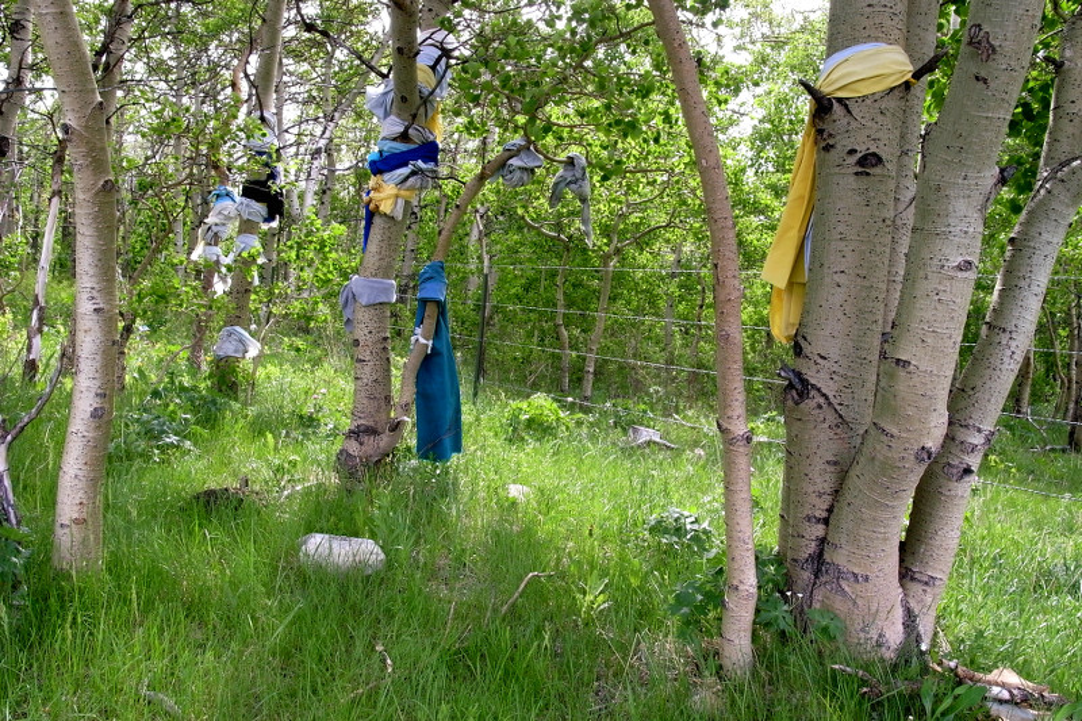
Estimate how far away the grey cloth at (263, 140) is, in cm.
479.3
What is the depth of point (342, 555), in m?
2.910
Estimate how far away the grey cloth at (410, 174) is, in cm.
381.1
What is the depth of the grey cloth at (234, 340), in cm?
534.4
